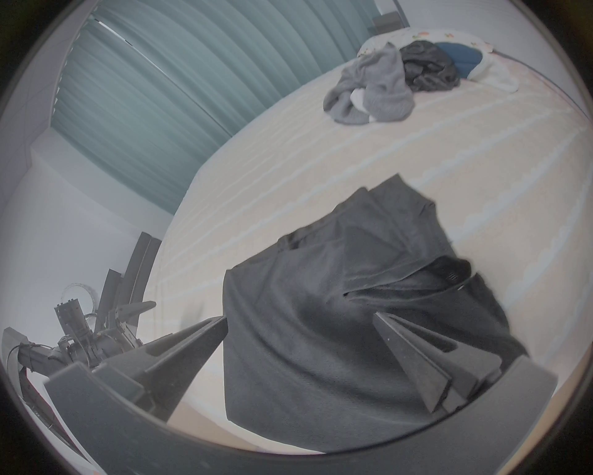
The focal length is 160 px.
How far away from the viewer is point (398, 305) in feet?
0.366

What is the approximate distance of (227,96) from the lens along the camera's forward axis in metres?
1.001

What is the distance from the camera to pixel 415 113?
0.199m

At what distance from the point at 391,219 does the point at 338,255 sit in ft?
0.211

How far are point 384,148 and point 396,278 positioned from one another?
195mm

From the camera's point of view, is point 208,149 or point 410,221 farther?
point 208,149

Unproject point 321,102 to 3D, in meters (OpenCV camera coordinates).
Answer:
(0.084, -0.444, 0.426)

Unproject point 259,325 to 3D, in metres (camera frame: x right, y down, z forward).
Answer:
(-0.045, 0.106, 0.177)

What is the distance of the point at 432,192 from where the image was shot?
141 mm

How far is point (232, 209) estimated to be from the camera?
0.380 m

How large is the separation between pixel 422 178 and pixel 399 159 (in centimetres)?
4.8

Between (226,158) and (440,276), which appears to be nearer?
(440,276)

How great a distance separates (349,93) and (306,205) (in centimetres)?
29.7

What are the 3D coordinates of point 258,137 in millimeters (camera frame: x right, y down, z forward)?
(-155, -413, 586)

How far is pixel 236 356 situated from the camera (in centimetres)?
17.3

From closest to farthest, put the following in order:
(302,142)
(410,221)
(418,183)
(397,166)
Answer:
1. (410,221)
2. (418,183)
3. (397,166)
4. (302,142)

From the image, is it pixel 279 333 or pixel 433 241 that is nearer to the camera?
pixel 433 241

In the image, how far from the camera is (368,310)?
12.3 cm

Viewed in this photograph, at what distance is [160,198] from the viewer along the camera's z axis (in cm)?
177.7

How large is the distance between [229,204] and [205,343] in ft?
1.308

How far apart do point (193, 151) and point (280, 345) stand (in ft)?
6.236

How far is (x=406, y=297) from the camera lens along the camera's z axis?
4.35 inches

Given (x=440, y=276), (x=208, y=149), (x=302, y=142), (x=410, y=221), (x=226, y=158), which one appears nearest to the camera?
(x=440, y=276)
